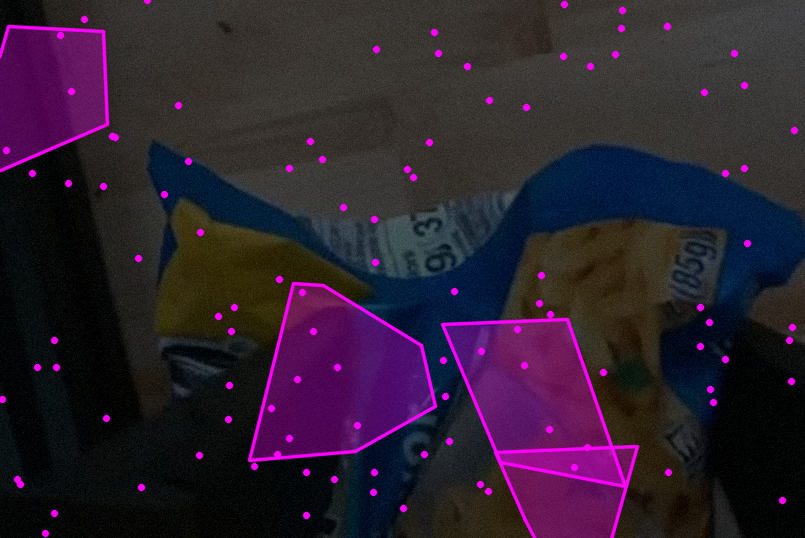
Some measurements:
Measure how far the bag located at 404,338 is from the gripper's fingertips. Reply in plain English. That's about 2.5 cm.
